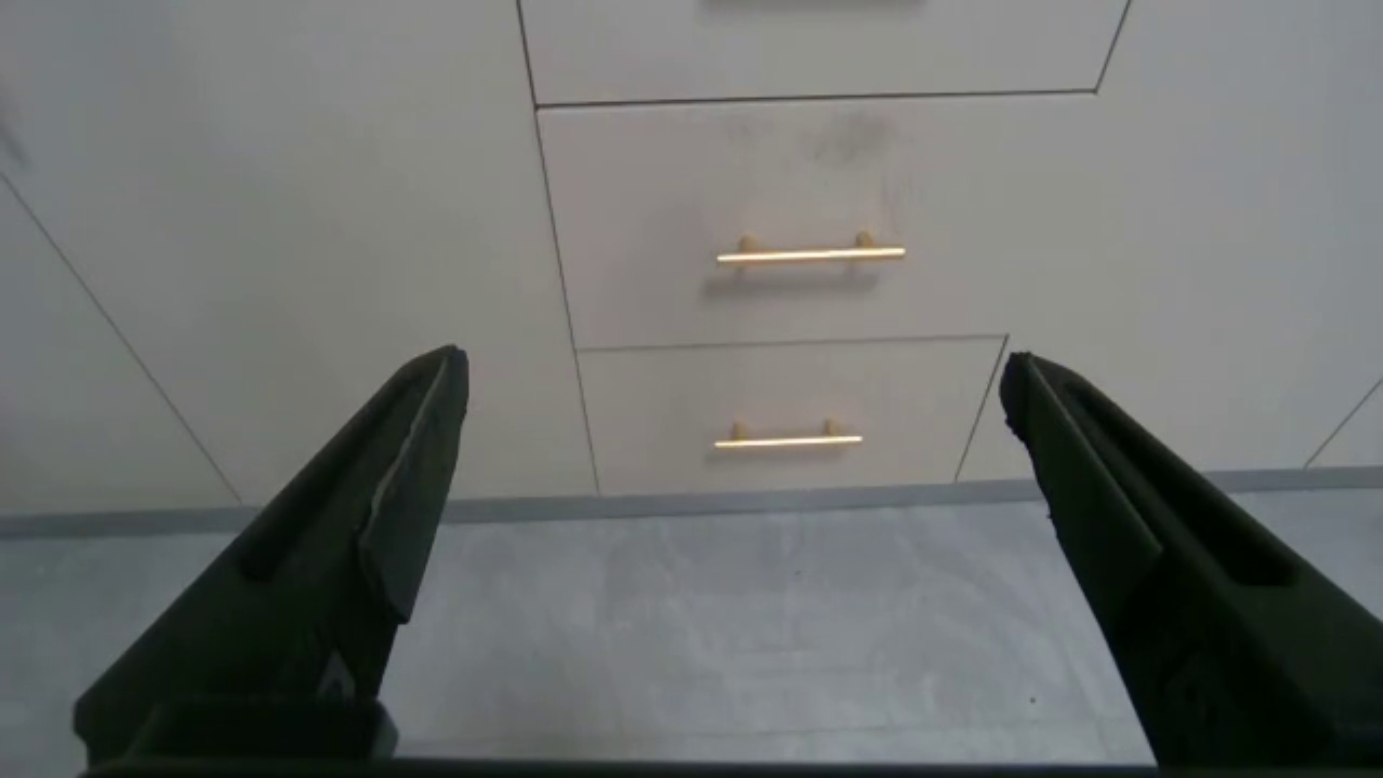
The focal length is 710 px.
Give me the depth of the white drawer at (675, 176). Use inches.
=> It's 21.9 inches away.
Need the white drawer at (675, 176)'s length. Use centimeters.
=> close to 45.0 centimeters
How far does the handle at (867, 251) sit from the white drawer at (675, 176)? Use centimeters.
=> About 17.9 centimeters apart.
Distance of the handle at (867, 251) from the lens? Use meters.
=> That's 0.607 meters.
